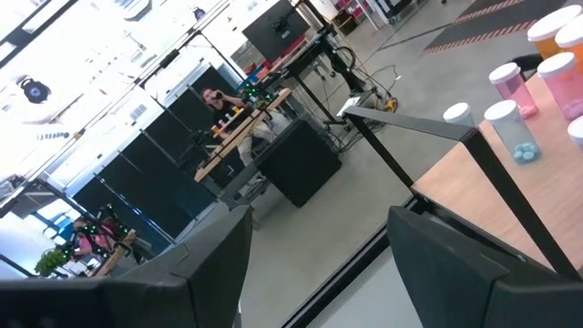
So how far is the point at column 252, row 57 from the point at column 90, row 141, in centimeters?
201.5

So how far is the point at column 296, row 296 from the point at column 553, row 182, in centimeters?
162.3

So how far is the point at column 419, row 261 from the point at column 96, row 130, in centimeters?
385.7

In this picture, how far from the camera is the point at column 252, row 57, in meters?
3.293

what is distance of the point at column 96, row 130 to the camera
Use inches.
126.6

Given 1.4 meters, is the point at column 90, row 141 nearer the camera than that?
no

